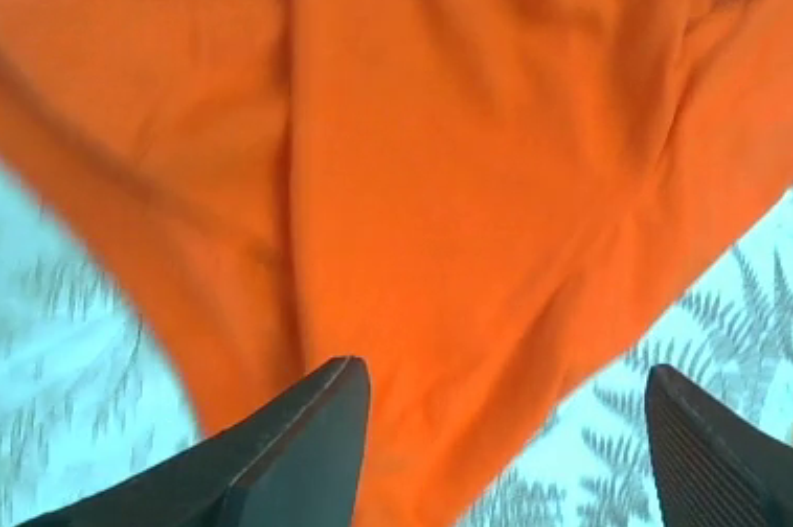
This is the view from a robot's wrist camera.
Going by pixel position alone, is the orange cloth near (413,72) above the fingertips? yes
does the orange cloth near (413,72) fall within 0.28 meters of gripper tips yes
